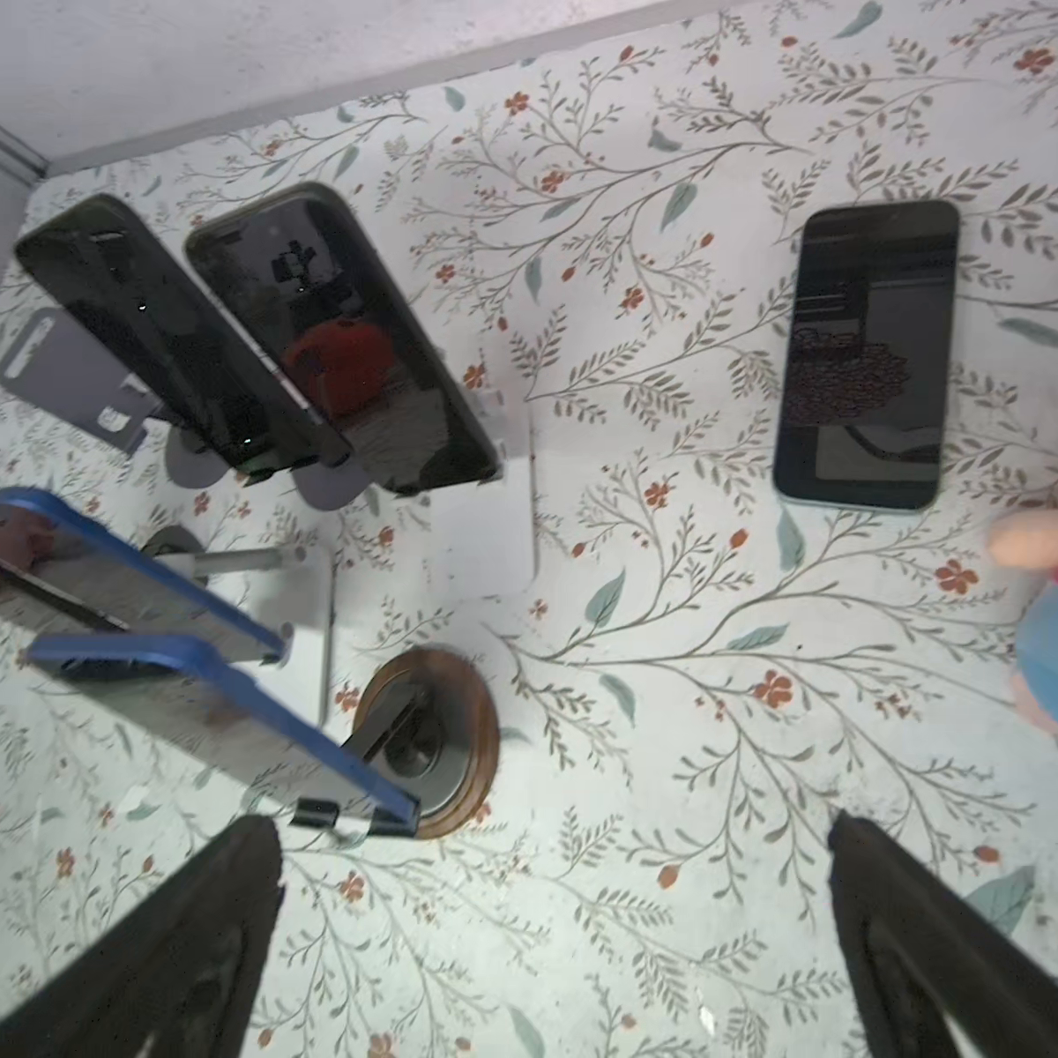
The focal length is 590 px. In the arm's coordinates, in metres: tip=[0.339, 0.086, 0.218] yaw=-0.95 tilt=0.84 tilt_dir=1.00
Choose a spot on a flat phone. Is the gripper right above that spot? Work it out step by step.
Flat phone: at (868, 353)
Where the gripper would land: (715, 752)
Error right in the image: about 0.086 m
Error up in the image: about 0.171 m
Image right, in the arm's axes = (cos(yaw), sin(yaw)) = (cos(-0.95), sin(-0.95)) = (0.582, -0.813)
Image up, in the arm's axes = (-sin(yaw), cos(yaw)) = (0.813, 0.582)
Move = error right * image right + error up * image up = 0.086 * (0.582, -0.813) + 0.171 * (0.813, 0.582) = (0.189, 0.030) m
New position = tip + move = (0.339, 0.086) + (0.189, 0.030) = (0.528, 0.116) m
Distance to move = sqrt(0.189^2 + 0.030^2) = 0.191 m
Lined up (within 0.02 m)? 0.191 >= 0.02, so no
